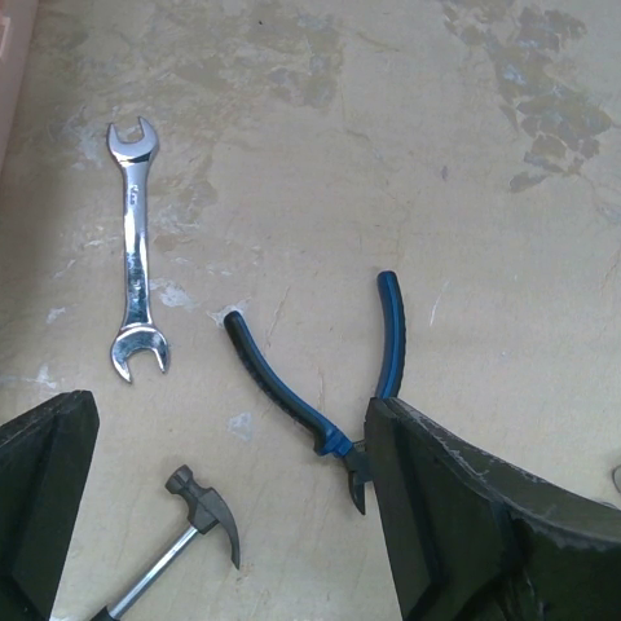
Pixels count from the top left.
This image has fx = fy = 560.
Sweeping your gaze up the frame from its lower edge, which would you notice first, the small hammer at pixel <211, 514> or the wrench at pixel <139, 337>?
the small hammer
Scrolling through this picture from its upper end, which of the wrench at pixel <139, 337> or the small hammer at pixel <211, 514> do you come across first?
the wrench
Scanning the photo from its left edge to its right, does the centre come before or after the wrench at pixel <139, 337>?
after
